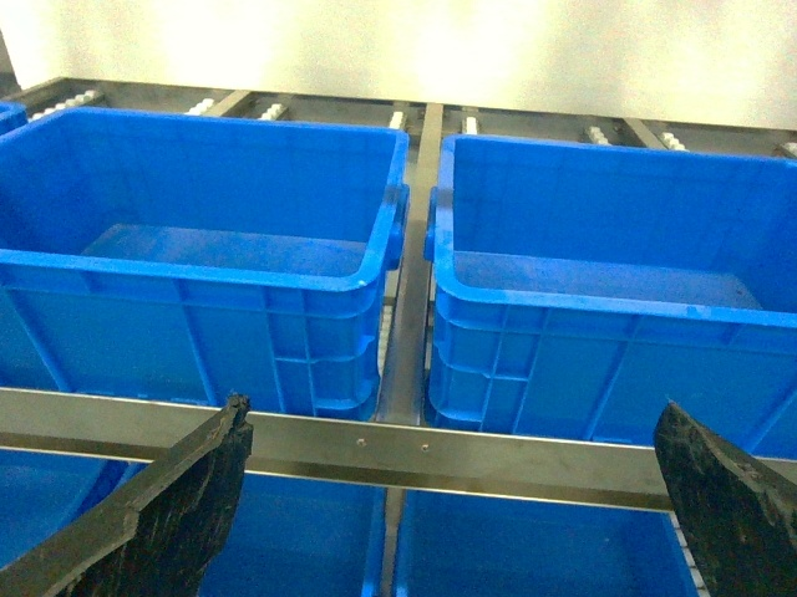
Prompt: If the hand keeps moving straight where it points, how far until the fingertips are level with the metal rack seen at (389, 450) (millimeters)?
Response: ~248 mm.

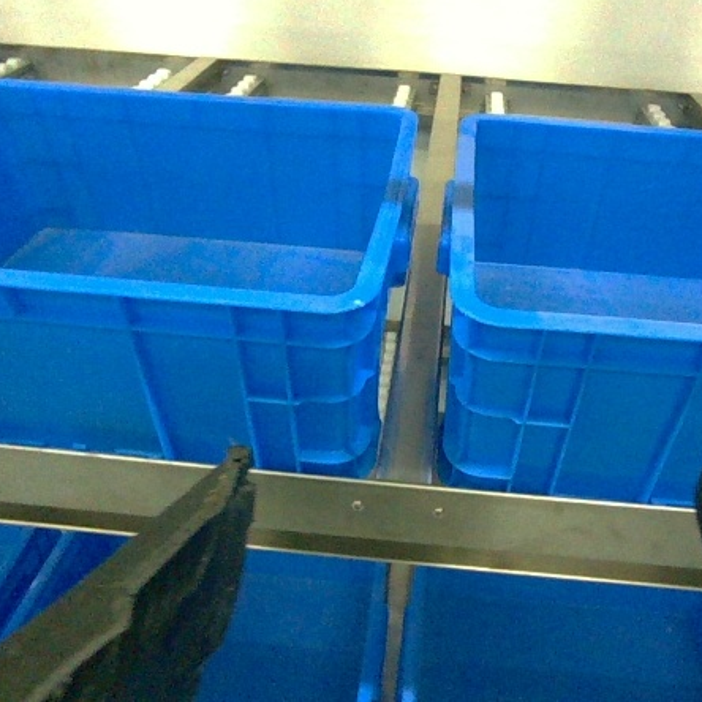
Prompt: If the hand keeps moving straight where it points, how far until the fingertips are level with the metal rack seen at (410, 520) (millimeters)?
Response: ~247 mm.

